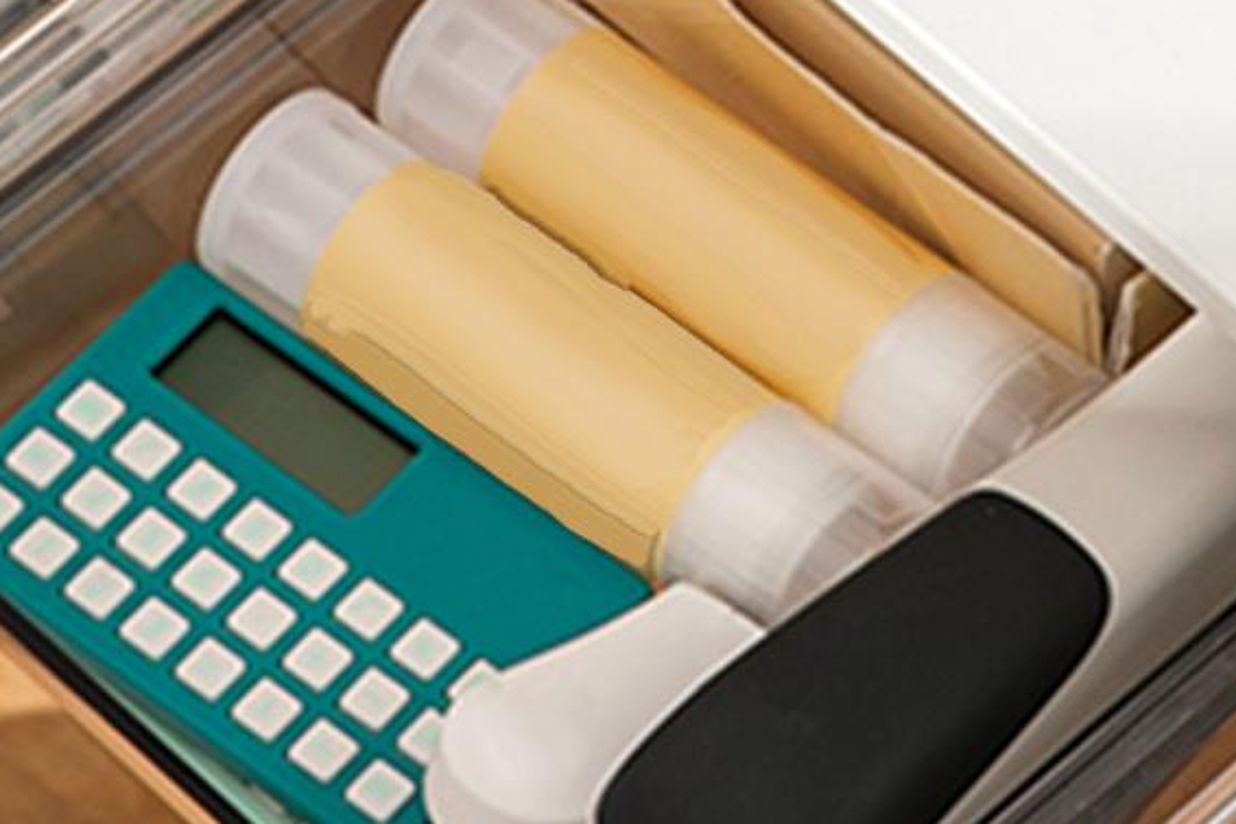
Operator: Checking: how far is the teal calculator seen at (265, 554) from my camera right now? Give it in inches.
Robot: 42.0 in, roughly.
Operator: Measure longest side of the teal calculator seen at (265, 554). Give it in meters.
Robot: Around 0.084 m, longest side.
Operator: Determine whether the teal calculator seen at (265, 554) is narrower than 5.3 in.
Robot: yep
